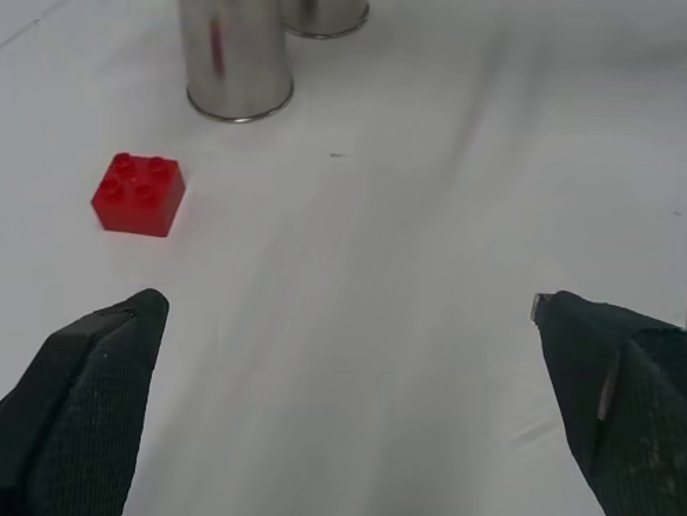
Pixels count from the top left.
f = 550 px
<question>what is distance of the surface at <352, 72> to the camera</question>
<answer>Approximately 32 cm.</answer>
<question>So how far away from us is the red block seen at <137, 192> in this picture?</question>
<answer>Roughly 24 cm.</answer>
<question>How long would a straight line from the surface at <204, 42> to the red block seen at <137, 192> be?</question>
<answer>Approximately 8 cm.</answer>
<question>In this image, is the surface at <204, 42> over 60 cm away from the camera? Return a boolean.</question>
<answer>false</answer>
